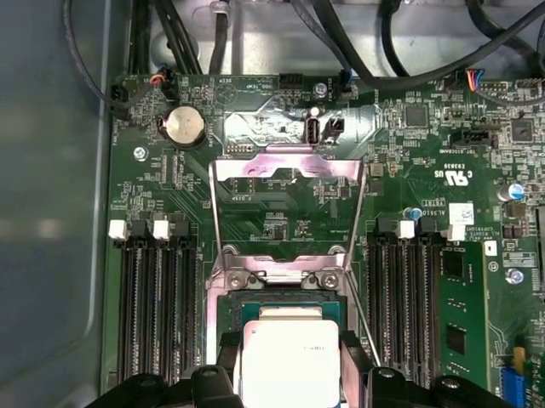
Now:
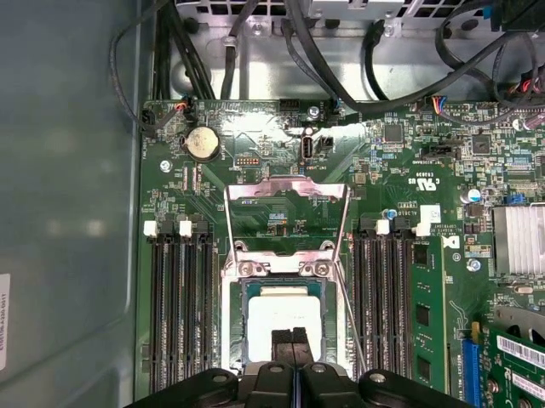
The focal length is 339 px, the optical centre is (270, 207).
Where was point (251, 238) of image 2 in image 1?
[243, 242]
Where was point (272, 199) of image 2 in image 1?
[269, 194]
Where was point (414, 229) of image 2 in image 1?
[444, 232]
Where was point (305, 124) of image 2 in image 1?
[310, 104]
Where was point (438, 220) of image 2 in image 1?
[471, 221]
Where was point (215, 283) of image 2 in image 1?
[198, 297]
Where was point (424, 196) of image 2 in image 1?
[454, 192]
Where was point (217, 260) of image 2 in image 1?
[202, 269]
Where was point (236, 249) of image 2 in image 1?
[224, 254]
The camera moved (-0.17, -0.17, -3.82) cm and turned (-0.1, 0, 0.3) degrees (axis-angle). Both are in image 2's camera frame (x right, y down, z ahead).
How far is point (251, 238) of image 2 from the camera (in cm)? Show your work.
Match in image 1: (243, 242)
Lens distortion: small
Without the rotation = (243, 242) rotated by (0.1, 0, -0.3) degrees = (243, 242)
Shift in x = 243 - 251 = -8 px, too small to triangulate
Depth by eye: about 21.2 cm
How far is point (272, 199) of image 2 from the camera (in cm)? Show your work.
Match in image 1: (269, 194)
Lens distortion: small
Without the rotation = (269, 194) rotated by (0.1, 0, -0.3) degrees = (269, 193)
Shift in y = 193 - 199 = -6 px, too small to triangulate
Depth by eye: about 21.3 cm
